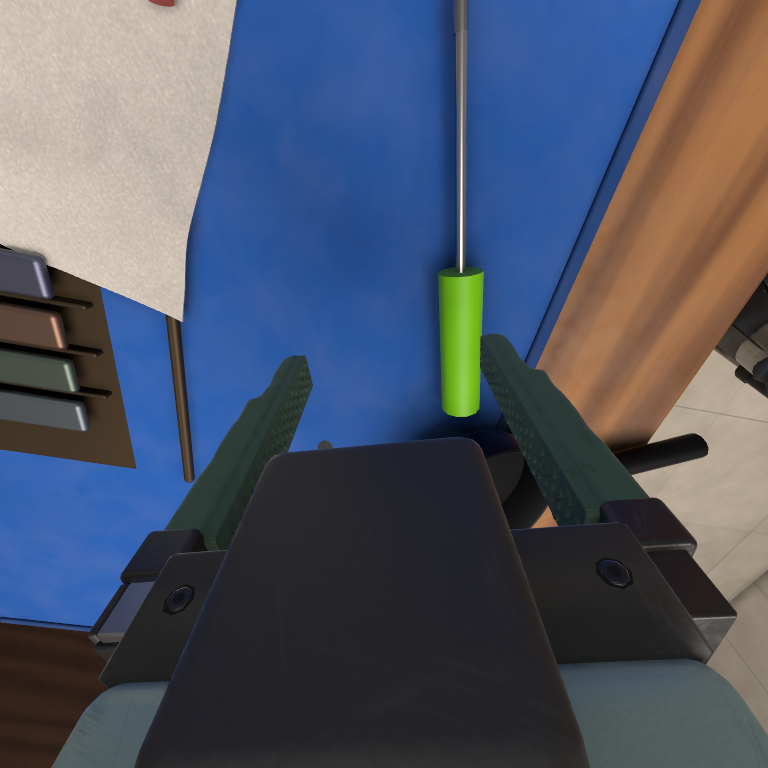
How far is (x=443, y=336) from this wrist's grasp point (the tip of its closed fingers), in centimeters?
7.9

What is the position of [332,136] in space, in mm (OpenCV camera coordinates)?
(-29, -139, 199)

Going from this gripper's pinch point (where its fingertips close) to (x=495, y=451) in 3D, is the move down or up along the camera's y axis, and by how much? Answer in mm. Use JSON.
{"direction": "down", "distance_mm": 58}

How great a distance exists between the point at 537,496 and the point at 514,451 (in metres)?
0.101

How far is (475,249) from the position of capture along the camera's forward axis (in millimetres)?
228

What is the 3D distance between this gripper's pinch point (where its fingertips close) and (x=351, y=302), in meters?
0.094

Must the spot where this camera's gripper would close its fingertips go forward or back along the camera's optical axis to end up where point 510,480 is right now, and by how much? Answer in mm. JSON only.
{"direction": "forward", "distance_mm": 164}

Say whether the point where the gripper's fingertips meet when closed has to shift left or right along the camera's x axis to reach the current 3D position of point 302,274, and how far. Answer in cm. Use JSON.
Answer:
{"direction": "left", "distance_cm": 5.9}

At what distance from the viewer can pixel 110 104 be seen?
19.1 centimetres

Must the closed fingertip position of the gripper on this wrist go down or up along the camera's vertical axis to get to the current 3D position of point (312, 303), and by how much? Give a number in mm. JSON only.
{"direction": "up", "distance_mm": 45}

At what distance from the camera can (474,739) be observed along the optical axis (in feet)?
0.076

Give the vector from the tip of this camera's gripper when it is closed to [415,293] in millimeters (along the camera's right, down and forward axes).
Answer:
(17, -51, 74)

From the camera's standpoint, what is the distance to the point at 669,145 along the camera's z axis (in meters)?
0.211

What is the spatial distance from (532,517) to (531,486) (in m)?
0.029

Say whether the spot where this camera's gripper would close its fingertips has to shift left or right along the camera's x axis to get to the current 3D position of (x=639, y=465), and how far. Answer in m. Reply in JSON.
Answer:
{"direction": "right", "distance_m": 0.211}

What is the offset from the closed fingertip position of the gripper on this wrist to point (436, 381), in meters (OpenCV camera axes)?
(0.036, 0.009, 0.107)

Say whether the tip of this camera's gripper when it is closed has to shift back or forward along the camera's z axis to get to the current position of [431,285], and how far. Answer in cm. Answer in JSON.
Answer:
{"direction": "forward", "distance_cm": 7.1}

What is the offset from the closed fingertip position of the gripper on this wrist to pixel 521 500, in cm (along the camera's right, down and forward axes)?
(12.6, 12.1, 16.9)

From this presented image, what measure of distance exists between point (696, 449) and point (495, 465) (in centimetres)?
17.0

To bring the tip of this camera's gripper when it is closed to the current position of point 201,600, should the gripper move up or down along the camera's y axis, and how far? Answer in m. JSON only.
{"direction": "down", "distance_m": 0.045}
